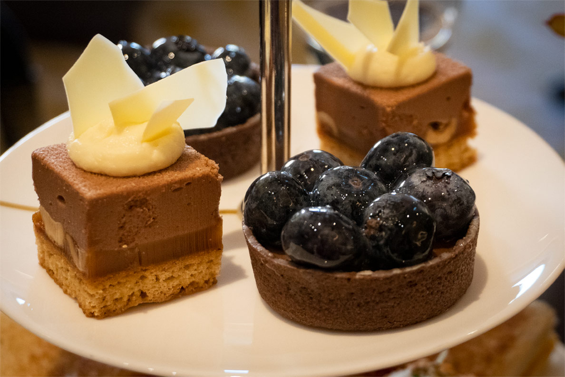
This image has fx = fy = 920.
how far between the white chocolate shard at (98, 84) and the chocolate pastry crust at (365, 288)
8 cm
how far apart the chocolate mousse square cake at (126, 231) and the glazed blueberry at (324, 240)
5 cm
How far is point (339, 241) located from point (50, 155)?
7 cm
The glazed blueberry at (324, 240) is how far from the camera?
19 cm
Estimate the distance from the camera to the chocolate mousse square cake at (126, 231).
20 cm
